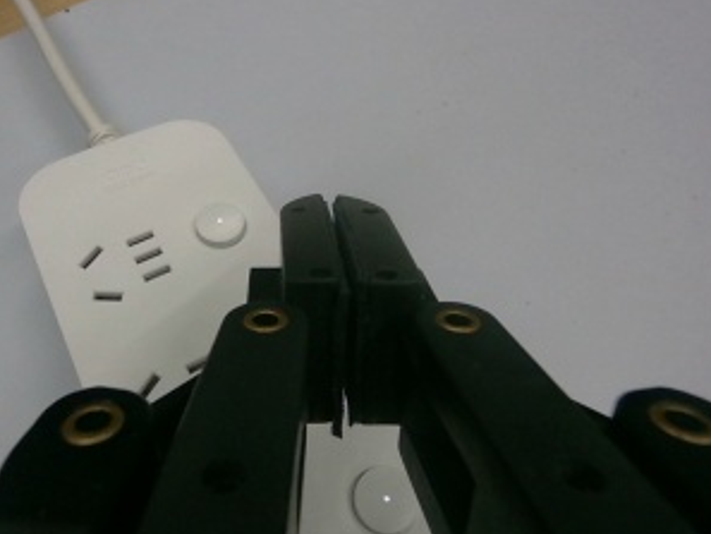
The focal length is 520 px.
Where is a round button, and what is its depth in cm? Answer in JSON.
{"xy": [219, 223], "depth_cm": 14.8}
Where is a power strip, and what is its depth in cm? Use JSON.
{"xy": [149, 219], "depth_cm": 15.0}
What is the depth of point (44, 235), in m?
0.146
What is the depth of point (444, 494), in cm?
6.8
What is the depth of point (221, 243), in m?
0.145
